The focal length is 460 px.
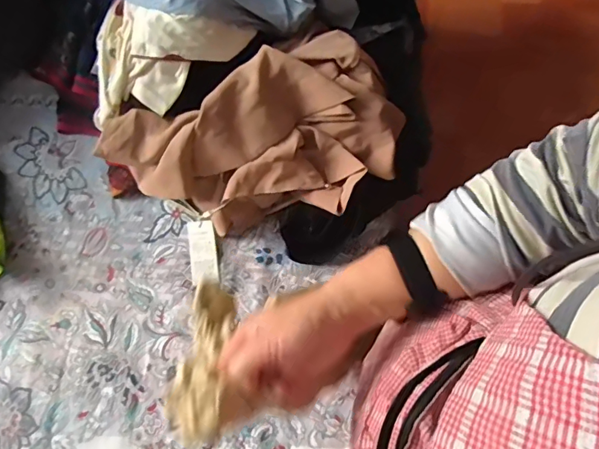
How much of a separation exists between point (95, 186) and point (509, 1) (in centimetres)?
134.3

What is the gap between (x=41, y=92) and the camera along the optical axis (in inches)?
29.37

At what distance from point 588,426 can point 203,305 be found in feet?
1.334

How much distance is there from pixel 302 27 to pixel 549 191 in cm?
48.7

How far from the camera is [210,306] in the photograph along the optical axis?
51.8 centimetres

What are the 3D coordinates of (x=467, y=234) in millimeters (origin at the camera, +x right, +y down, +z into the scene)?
(125, 8, 347)

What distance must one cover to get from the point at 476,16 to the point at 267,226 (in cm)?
116.3

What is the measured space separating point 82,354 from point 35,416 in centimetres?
10.3

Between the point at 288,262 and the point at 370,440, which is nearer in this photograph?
the point at 370,440

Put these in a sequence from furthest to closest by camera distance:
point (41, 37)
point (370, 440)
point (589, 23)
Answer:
1. point (589, 23)
2. point (41, 37)
3. point (370, 440)

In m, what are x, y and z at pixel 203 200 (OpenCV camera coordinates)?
(-0.140, -0.034, 0.666)

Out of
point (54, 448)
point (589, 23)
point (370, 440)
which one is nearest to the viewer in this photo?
point (370, 440)

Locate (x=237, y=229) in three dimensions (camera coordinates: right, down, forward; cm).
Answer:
(-9.7, 0.8, 71.1)

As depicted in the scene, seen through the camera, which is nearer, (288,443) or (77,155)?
(288,443)

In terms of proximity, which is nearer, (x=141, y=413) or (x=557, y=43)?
(x=141, y=413)

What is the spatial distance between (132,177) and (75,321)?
23.0cm

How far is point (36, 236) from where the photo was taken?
0.695 metres

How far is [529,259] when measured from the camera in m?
0.341

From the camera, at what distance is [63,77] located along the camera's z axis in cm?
70.1

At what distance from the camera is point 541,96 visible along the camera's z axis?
4.031ft

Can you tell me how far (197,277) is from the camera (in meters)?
0.692

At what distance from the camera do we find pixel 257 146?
633 millimetres

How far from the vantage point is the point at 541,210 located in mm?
329
